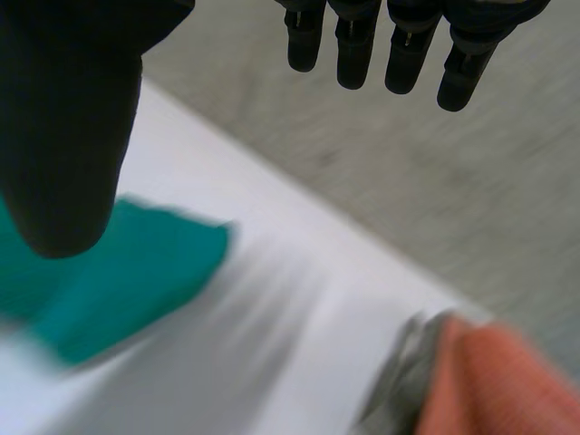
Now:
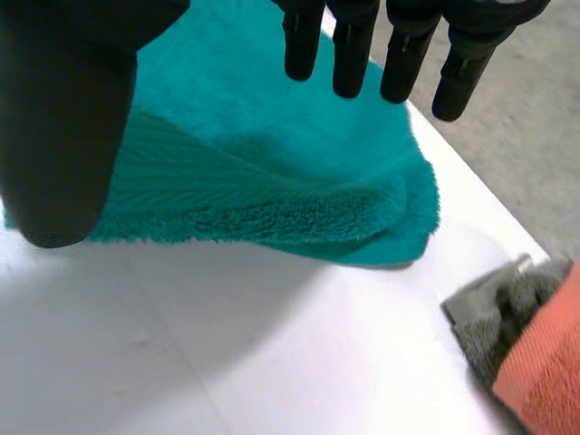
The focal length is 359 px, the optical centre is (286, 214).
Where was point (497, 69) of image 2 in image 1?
[350, 142]
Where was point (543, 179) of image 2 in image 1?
[412, 224]
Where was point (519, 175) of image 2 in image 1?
[394, 224]
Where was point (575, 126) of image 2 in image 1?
[421, 178]
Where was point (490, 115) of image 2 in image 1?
[356, 180]
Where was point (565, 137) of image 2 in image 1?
[417, 187]
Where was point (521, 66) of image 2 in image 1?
[367, 137]
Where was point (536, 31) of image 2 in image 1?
[369, 109]
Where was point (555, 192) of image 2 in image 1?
[425, 232]
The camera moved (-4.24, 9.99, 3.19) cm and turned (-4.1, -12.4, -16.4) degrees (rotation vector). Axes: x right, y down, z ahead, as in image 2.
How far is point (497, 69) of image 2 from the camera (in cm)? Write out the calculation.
In image 1: (350, 142)
Lens distortion: small
Corrected for the turn = (350, 142) rotated by (4.1, 12.4, 16.4) degrees = (459, 144)
Disparity in y = 144 - 69 = 75 px
Pixels from centre = 144 - 214 = -70 px
Depth = (focal length * move down - pixels from centre * move ahead) / disparity = (359 * 9.99 - (-70) * 3.19) / 75 = (3586.41 - (-223.3)) / 75 = 3809.71 / 75 = 50.8 cm
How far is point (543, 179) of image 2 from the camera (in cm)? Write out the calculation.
In image 1: (412, 224)
Lens distortion: small
Corrected for the turn = (412, 224) rotated by (4.1, 12.4, 16.4) degrees = (501, 249)
Disparity in y = 249 - 179 = 70 px
Pixels from centre = 249 - 214 = 35 px
Depth = (focal length * move down - pixels from centre * move ahead) / disparity = (359 * 9.99 - 35 * 3.19) / 70 = (3586.41 - 111.65) / 70 = 3474.76 / 70 = 49.6 cm
